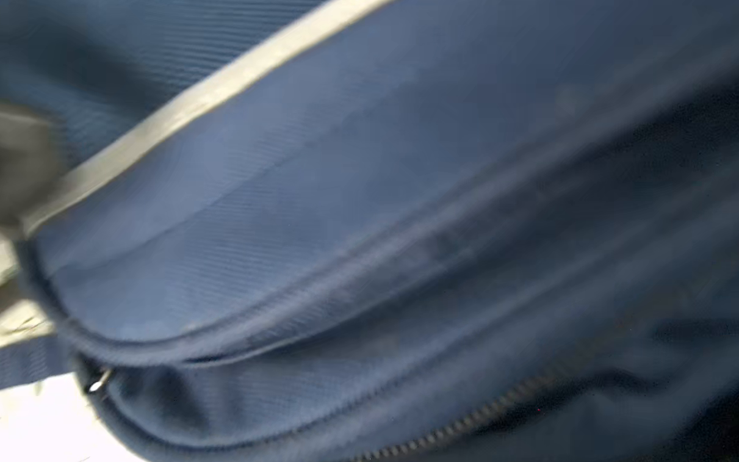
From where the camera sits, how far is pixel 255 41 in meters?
0.084

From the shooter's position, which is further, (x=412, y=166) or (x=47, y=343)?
(x=47, y=343)

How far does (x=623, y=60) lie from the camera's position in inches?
2.69

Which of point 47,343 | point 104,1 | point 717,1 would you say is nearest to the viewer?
point 717,1

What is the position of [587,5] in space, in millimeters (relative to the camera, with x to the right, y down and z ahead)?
(34, -33, 71)

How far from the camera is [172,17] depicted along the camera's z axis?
93 millimetres

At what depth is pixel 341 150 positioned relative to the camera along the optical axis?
73 millimetres

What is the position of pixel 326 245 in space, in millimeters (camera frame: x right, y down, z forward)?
(-8, 2, 70)

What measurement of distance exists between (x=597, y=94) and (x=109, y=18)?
0.360 feet

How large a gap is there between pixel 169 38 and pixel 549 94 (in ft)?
0.263

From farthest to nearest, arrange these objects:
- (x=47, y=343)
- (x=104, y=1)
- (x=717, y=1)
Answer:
(x=47, y=343) > (x=104, y=1) > (x=717, y=1)

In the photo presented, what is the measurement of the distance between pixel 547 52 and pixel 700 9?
0.070ft

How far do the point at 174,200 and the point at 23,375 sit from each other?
238 mm

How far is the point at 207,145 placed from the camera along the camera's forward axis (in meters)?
0.078

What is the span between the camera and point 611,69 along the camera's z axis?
0.224 feet

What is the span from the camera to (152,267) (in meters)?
0.078

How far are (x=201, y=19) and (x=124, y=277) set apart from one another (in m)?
0.056

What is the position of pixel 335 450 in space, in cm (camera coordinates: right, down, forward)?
(-0.7, 4.1, 8.1)

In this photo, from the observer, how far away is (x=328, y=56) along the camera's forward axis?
0.078m

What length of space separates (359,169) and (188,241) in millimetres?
36

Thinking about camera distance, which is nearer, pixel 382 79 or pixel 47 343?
pixel 382 79

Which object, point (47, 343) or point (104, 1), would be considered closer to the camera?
point (104, 1)

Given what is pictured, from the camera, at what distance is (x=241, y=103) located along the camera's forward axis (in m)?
0.079
